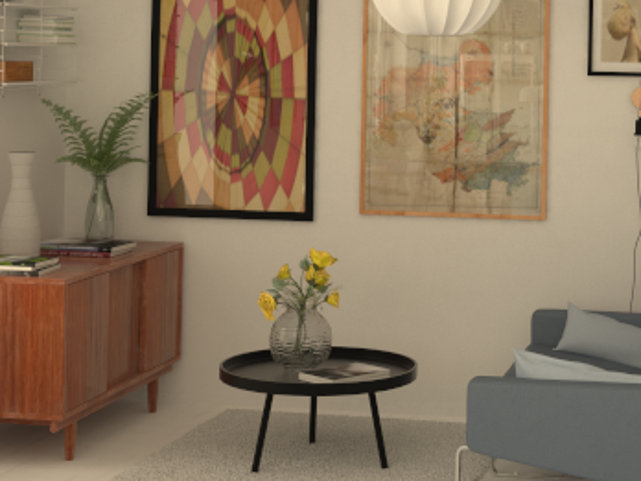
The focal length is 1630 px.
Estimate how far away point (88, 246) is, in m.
6.95
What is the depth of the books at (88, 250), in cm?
695.7
